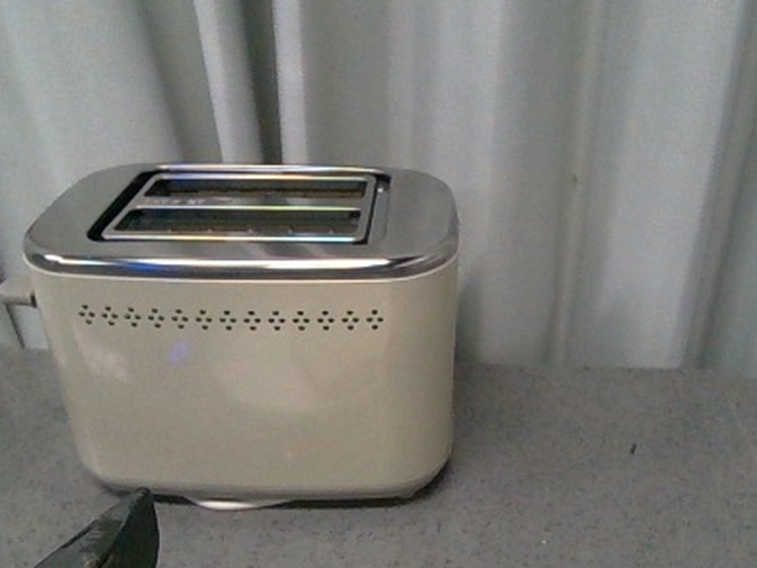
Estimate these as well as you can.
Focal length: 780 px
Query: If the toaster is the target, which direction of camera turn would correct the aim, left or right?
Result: left
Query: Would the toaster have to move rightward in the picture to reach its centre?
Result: yes
